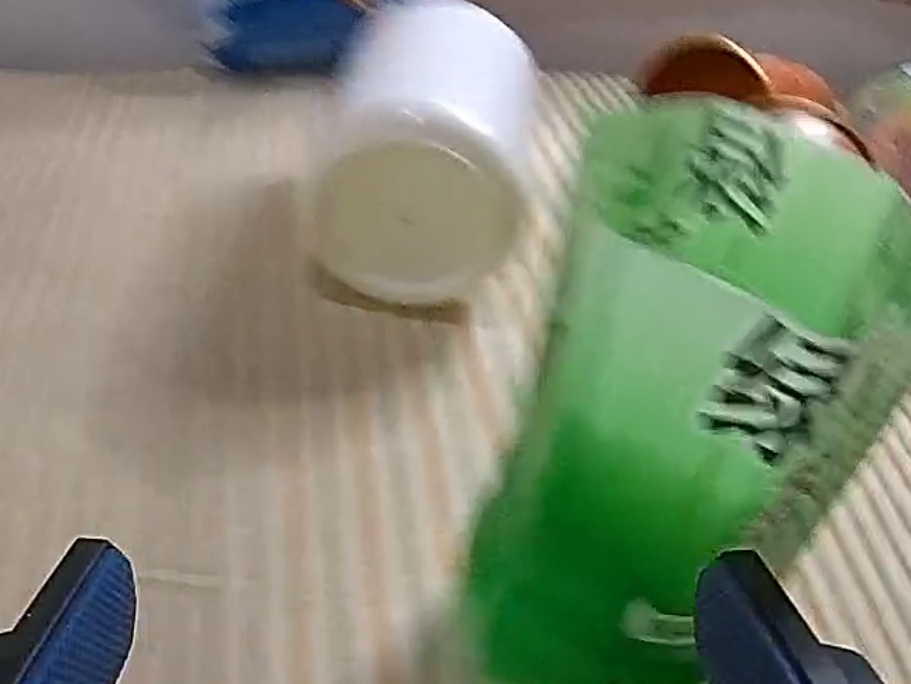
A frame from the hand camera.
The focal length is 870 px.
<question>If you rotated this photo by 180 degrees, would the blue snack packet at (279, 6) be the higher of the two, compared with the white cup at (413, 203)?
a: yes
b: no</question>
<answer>b</answer>
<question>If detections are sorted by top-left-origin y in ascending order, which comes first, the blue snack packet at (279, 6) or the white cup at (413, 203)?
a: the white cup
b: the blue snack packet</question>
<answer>b</answer>
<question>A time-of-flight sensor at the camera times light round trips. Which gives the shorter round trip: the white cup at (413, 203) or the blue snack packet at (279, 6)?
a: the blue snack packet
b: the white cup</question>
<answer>b</answer>
